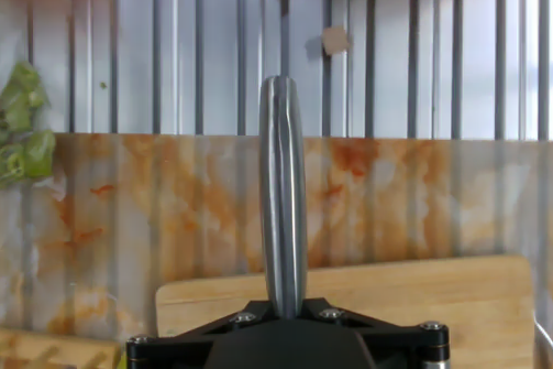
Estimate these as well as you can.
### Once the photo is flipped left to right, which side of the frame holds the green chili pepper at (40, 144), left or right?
right

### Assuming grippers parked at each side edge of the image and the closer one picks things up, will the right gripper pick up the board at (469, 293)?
yes

